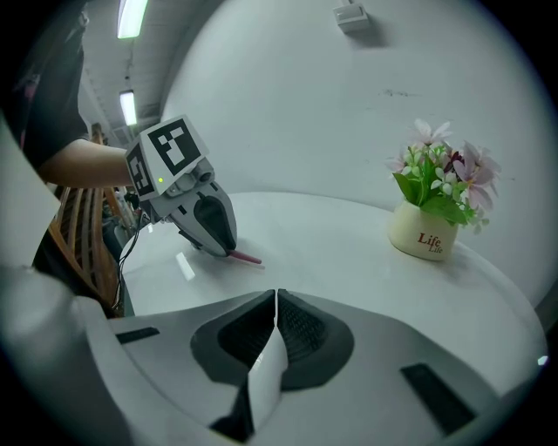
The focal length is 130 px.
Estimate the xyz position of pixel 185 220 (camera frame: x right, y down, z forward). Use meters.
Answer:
(-0.118, -0.005, 0.146)

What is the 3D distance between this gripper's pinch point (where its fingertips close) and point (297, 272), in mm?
78

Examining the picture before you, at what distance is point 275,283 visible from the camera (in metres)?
0.163

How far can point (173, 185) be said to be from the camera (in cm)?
12.7

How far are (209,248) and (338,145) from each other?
0.414m

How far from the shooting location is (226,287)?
0.530 feet

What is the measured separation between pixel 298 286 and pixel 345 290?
0.058 m

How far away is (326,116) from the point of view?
0.313m

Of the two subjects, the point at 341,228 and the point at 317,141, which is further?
the point at 317,141

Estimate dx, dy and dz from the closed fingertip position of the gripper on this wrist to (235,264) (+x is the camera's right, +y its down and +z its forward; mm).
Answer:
(-62, 11, 94)

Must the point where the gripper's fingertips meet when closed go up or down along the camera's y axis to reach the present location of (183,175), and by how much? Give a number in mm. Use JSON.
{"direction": "up", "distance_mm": 113}

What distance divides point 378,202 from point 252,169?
0.556 meters

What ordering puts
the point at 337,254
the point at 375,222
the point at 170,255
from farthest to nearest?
the point at 375,222
the point at 170,255
the point at 337,254

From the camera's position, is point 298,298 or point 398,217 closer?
point 298,298

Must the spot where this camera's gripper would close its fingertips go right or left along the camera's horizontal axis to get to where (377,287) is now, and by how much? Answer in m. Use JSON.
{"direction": "right", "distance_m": 0.129}

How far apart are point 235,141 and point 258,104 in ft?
0.791

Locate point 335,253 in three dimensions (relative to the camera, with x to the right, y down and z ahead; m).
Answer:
(0.089, 0.046, 0.198)

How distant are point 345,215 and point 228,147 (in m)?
0.723

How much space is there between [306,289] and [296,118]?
492 mm

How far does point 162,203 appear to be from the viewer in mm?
122

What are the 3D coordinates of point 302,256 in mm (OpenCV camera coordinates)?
(37, 50, 202)

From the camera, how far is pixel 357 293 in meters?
0.132

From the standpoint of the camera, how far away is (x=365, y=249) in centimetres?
19.4

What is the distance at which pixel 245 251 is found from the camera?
0.228 meters

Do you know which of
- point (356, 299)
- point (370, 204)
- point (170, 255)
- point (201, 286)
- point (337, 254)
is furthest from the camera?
point (370, 204)

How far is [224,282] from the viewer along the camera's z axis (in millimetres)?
170
